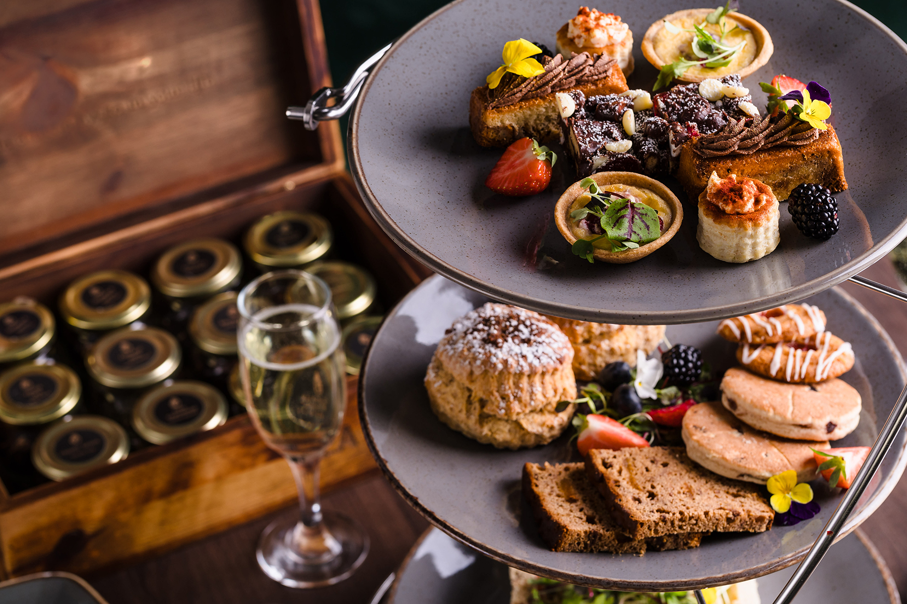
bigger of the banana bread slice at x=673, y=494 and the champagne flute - the champagne flute
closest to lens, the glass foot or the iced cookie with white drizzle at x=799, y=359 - the iced cookie with white drizzle
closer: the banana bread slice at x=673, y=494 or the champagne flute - the banana bread slice
